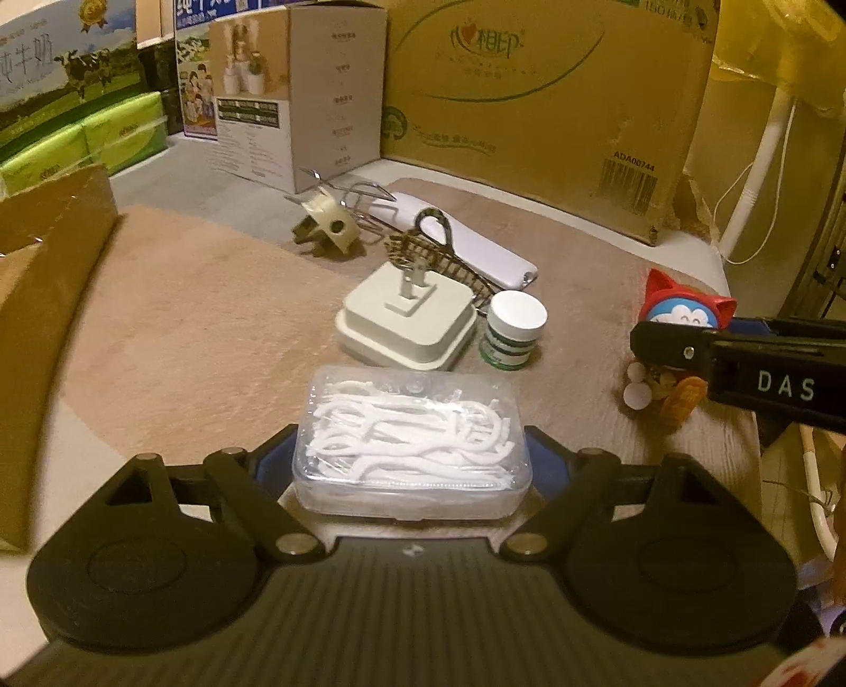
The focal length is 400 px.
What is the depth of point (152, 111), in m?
0.403
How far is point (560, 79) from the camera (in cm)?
28.2
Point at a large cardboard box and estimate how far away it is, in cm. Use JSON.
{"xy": [565, 103], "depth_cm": 29.5}
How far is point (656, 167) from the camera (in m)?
0.287
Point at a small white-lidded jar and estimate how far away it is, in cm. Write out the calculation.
Pixel: (515, 313)
Edges: (494, 366), (526, 293)
Span in pixels = √((526 - 494)² + (366 - 293)²) = 80 px
Real span ≈ 4.3 cm
Distance from the camera = focal length · real span / span in pixels = 400 · 4.3 / 80 = 21.5 cm
